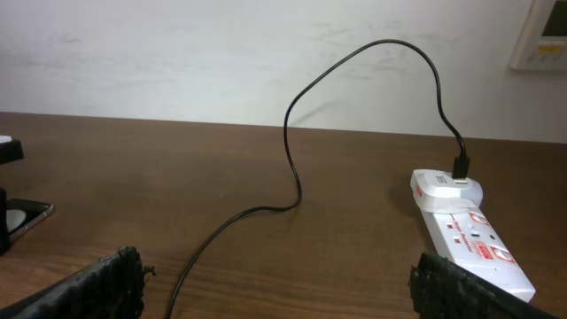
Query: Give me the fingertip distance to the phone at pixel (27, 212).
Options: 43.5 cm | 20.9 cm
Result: 43.5 cm
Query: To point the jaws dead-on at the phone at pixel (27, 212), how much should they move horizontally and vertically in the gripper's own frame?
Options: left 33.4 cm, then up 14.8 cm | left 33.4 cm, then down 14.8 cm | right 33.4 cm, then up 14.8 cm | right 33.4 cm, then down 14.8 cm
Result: left 33.4 cm, then down 14.8 cm
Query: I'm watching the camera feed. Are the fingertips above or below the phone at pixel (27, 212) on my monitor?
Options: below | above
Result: below
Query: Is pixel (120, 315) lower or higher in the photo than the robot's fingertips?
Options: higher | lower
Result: lower
